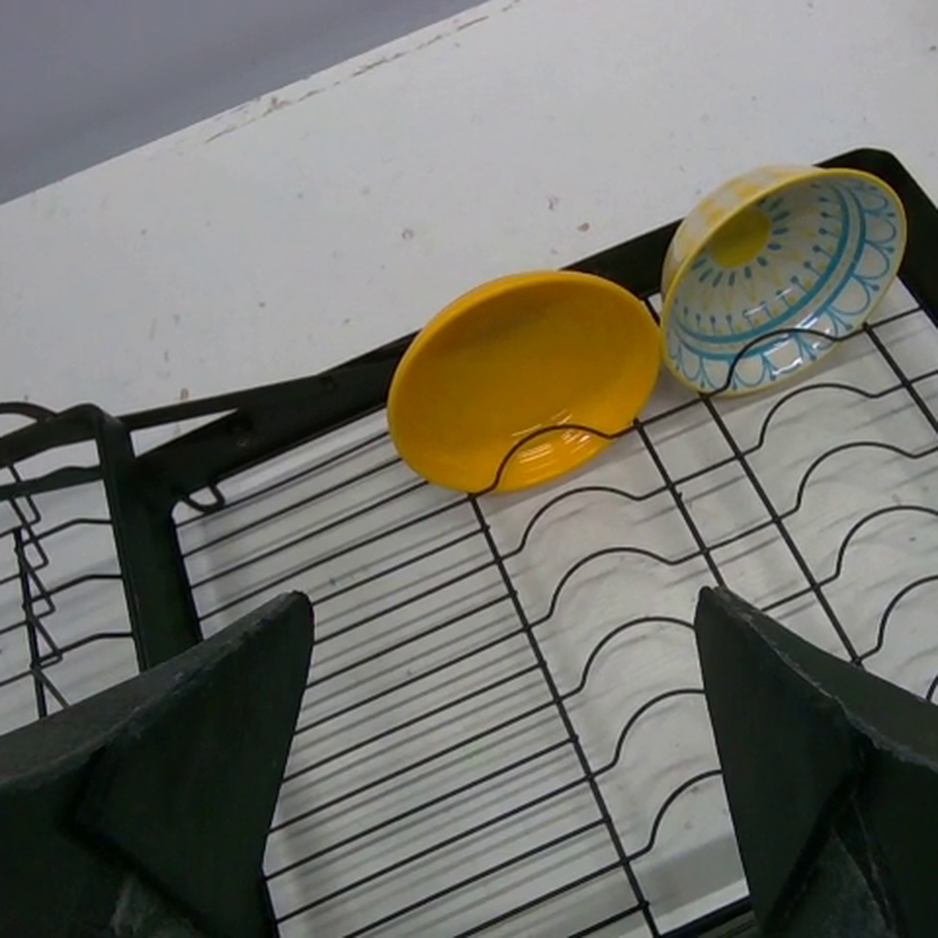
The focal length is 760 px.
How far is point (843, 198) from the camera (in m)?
0.337
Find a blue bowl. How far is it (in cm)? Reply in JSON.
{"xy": [784, 274], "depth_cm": 38.8}
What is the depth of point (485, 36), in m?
0.513
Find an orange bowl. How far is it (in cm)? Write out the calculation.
Pixel: (526, 382)
Endpoints: (398, 454), (645, 306)
Size in pixels = √((645 − 398)² + (454 − 306)²) = 288 px
Actual size ≈ 12.4 cm
Distance = focal length × actual size / size in pixels = 760 × 12.4 / 288 = 32.7 cm
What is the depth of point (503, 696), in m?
0.359
